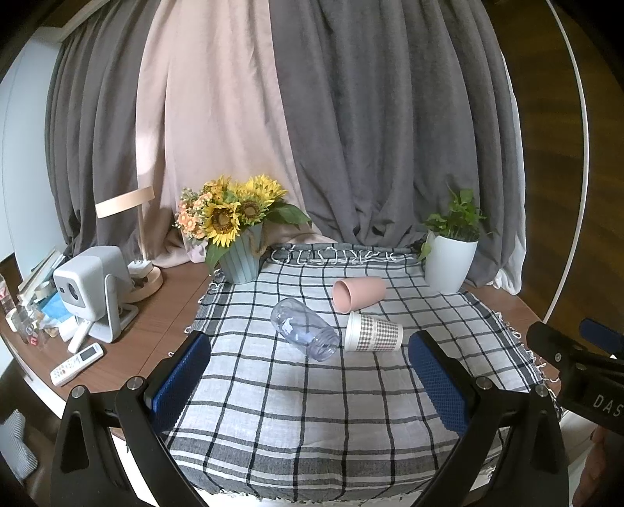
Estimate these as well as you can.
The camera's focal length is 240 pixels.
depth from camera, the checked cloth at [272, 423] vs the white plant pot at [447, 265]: closer
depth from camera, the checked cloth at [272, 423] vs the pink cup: closer
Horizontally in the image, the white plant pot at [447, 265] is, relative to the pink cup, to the right.
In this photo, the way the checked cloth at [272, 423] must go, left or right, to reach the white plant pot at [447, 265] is right.
